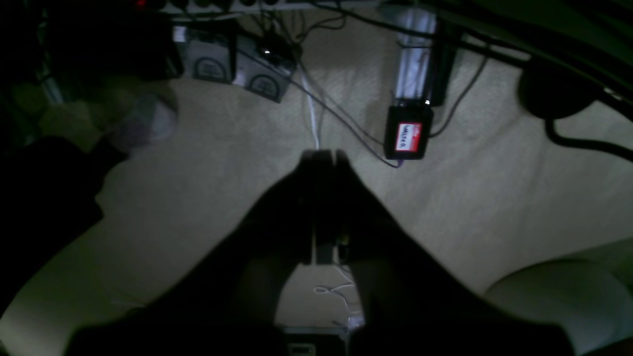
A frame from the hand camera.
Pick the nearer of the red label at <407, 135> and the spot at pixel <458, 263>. the red label at <407, 135>
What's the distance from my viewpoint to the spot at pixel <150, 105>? 0.655 m
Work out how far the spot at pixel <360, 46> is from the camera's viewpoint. 0.573 m
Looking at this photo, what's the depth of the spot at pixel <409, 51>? 0.550 m
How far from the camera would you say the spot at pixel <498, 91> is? 0.613 m
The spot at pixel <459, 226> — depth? 0.860 m
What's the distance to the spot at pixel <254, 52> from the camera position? 0.571 m
